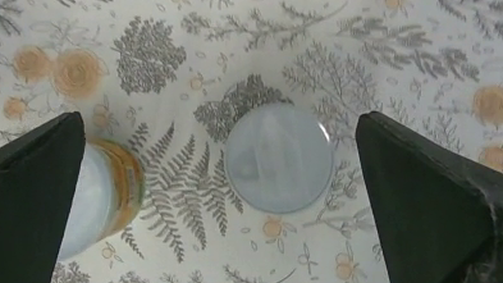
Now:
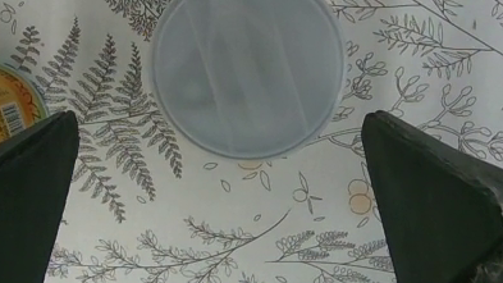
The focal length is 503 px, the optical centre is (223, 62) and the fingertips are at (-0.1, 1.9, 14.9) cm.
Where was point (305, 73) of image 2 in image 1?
[311, 168]
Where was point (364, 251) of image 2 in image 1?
out of view
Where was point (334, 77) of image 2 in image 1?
[329, 175]
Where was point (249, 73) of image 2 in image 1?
[279, 164]
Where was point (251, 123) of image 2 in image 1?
[277, 192]
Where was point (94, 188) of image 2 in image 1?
[165, 236]
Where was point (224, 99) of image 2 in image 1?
[264, 176]
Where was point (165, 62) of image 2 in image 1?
[232, 151]
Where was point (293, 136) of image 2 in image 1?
[301, 202]
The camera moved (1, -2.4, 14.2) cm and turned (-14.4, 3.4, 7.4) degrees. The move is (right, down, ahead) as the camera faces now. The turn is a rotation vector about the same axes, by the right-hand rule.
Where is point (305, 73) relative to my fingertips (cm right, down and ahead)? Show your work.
Same point in image 1: (311, 168)
Lens distortion: small
Corrected for the turn = (311, 168) rotated by (14.4, -3.4, -7.4) degrees = (284, 30)
Shift in y = 30 - 73 = -43 px
Pixels from centre = 30 - 62 = -32 px
Depth = (focal length * move down - pixels from centre * move ahead) / shift = (503 * (-2.4) - (-32) * 14.2) / (-43) = (-1207.2 - (-454.4)) / (-43) = -752.8 / (-43) = 17.5 cm
Right of the camera = (x - centre x) * depth / focal length = (305 - 223) * 17.5 / 503 = 2.9 cm
Down from the camera = (y - centre y) * depth / focal length = (73 - 62) * 17.5 / 503 = 0.4 cm
Offset = (right, down, depth) - fingertips = (2.9, 0.4, 17.5) - (-0.1, 1.9, 14.9) = (3.0, -1.5, 2.6) cm
Would closing now pinch that exact spot? no
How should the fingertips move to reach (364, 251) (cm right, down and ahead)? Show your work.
Same point in image 1: out of view, so can't triangulate
Depth by eye: about 24.5 cm
Right of the camera = (x - centre x) * depth / focal length = (364 - 223) * 24.5 / 503 = 6.9 cm
Down from the camera = (y - centre y) * depth / focal length = (251 - 62) * 24.5 / 503 = 9.2 cm
Offset = (right, down, depth) - fingertips = (6.9, 9.2, 24.5) - (-0.1, 1.9, 14.9) = (7.0, 7.3, 9.6) cm
Would closing now pinch that exact spot? no
